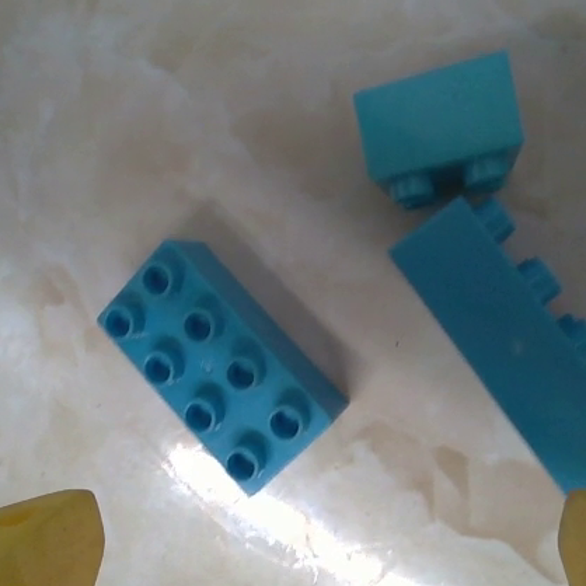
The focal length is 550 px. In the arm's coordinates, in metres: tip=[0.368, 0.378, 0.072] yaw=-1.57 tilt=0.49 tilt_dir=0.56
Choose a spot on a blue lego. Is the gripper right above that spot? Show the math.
Blue lego: pixel (208, 348)
Going straight down, the gripper lands at: (388, 430)
Gap right in the picture ≈ -0.044 m
Gap up in the picture ≈ 0.023 m
Picture right, in the arm's axes = (cos(yaw), sin(yaw)) = (cos(-1.57), sin(-1.57)) = (0.001, -1.000)
Picture up, in the arm's axes = (-sin(yaw), cos(yaw)) = (1.000, 0.001)
Move = gap right × picture right + gap up × picture up = -0.044 × (0.001, -1.000) + 0.023 × (1.000, 0.001) = (0.023, 0.044) m
Target = tip + move = (0.368, 0.378) + (0.023, 0.044) = (0.391, 0.422) m
Length of the move = √(0.023² + 0.044²) = 0.050 m
Lined up (within 0.02 m)? 0.050 ≥ 0.02, so no
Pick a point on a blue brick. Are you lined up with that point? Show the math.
Blue brick: pixel (442, 128)
Going straight down, the gripper lands at: (388, 430)
Gap right in the picture ≈ 0.016 m
Gap up in the picture ≈ 0.071 m
Picture right, in the arm's axes = (cos(yaw), sin(yaw)) = (cos(-1.57), sin(-1.57)) = (0.001, -1.000)
Picture up, in the arm's axes = (-sin(yaw), cos(yaw)) = (1.000, 0.001)
Move = gap right × picture right + gap up × picture up = 0.016 × (0.001, -1.000) + 0.071 × (1.000, 0.001) = (0.071, -0.016) m
Target = tip + move = (0.368, 0.378) + (0.071, -0.016) = (0.439, 0.362) m
Length of the move = √(0.071² + (-0.016)²) = 0.073 m
Lined up (within 0.02 m)? 0.073 ≥ 0.02, so no
